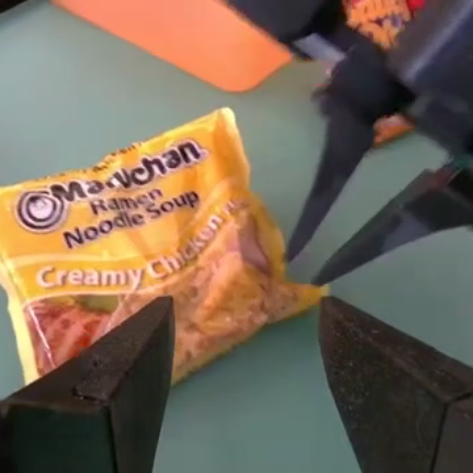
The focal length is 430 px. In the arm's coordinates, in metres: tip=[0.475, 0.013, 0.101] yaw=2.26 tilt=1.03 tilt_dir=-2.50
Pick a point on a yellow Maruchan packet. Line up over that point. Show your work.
Yellow Maruchan packet: at (135, 229)
Going straight down, the gripper lands at: (215, 424)
Gap right in the image ~ -0.039 m
Gap up in the image ~ 0.070 m
Image right, in the arm's axes = (cos(yaw), sin(yaw)) = (cos(2.26), sin(2.26)) = (-0.636, 0.772)
Image up, in the arm's axes = (-sin(yaw), cos(yaw)) = (-0.772, -0.636)
Move = gap right * image right + gap up * image up = -0.039 * (-0.636, 0.772) + 0.070 * (-0.772, -0.636) = (-0.029, -0.075) m
New position = tip + move = (0.475, 0.013) + (-0.029, -0.075) = (0.446, -0.062) m
Length of the move = sqrt((-0.029)**2 + (-0.075)**2) = 0.080 m
Lined up already (within 0.02 m)? 0.080 >= 0.02, so no
